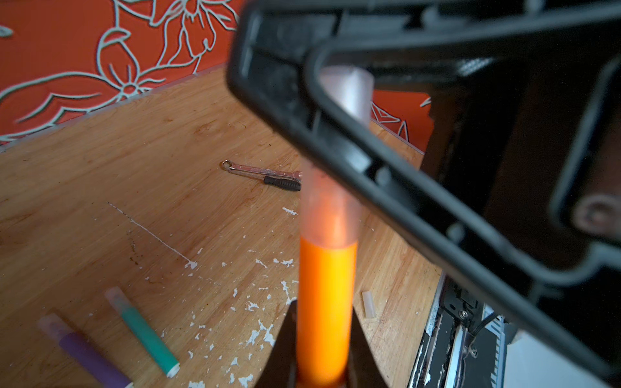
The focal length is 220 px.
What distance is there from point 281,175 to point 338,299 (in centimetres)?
40.4

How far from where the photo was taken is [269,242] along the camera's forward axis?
0.375 m

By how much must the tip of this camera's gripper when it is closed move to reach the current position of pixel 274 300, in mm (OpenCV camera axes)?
(-62, 110, 236)

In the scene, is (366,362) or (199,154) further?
(199,154)

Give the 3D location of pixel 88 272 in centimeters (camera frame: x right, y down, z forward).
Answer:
(-31.2, 11.0, 29.8)

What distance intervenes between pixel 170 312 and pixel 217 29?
0.618 m

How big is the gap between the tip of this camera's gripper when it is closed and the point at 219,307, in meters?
0.278

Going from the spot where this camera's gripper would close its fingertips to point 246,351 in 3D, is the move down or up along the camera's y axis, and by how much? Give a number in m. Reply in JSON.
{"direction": "down", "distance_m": 0.155}

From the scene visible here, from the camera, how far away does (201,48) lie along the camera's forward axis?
569 millimetres

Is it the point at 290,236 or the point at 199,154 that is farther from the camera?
the point at 199,154

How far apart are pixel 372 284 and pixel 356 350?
1.101 feet

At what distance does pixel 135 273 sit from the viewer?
1.014 feet

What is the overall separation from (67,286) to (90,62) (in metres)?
0.381

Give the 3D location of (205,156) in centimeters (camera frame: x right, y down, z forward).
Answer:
(-22.3, -5.6, 43.9)

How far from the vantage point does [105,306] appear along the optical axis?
0.929ft

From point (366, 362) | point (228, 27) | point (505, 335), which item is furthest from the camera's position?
point (228, 27)

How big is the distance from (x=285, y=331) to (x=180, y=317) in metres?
0.302

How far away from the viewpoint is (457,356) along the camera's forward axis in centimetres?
34.5

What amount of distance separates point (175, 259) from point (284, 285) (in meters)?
0.169

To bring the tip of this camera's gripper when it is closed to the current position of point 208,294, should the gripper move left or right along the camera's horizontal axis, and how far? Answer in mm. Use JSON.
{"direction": "left", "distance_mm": 155}

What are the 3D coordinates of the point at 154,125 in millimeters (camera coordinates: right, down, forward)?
(-336, -118, 451)

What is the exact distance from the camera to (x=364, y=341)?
2.87 inches

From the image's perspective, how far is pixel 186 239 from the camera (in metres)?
0.348

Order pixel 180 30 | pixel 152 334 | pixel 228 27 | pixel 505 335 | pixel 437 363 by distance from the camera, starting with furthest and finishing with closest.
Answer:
pixel 228 27
pixel 180 30
pixel 505 335
pixel 437 363
pixel 152 334

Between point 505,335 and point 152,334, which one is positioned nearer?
point 152,334

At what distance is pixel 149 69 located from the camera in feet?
1.637

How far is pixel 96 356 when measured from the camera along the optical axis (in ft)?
0.825
